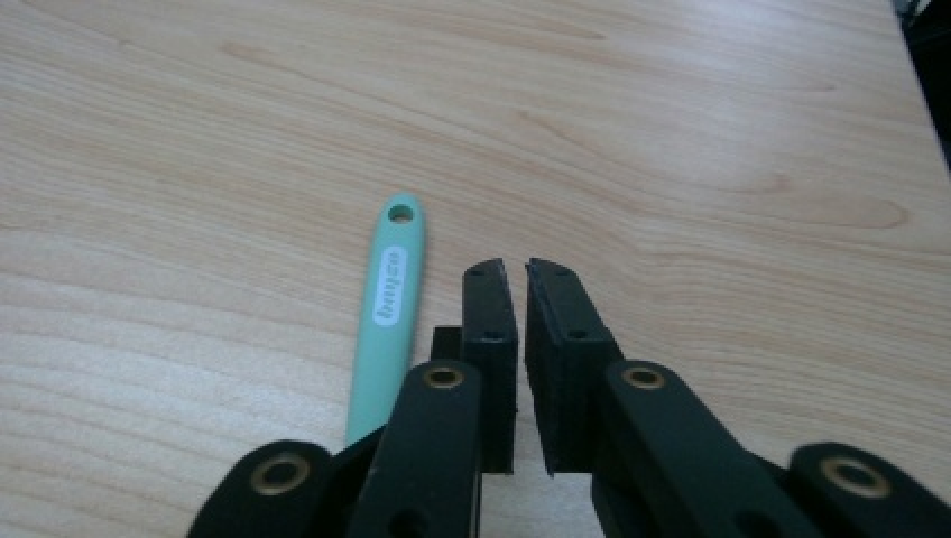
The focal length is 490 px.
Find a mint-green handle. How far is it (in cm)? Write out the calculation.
Position in the image: (398, 252)
Opposite edges: (362, 317), (413, 324)
Size in pixels = √((413 - 362)² + (324 - 317)²) = 51 px
Physical size ≈ 1.3 cm
Depth = focal length · physical size / size in pixels = 490 · 1.3 / 51 = 12.5 cm
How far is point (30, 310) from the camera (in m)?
0.127
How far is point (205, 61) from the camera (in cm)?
17.7
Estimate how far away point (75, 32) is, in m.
0.179
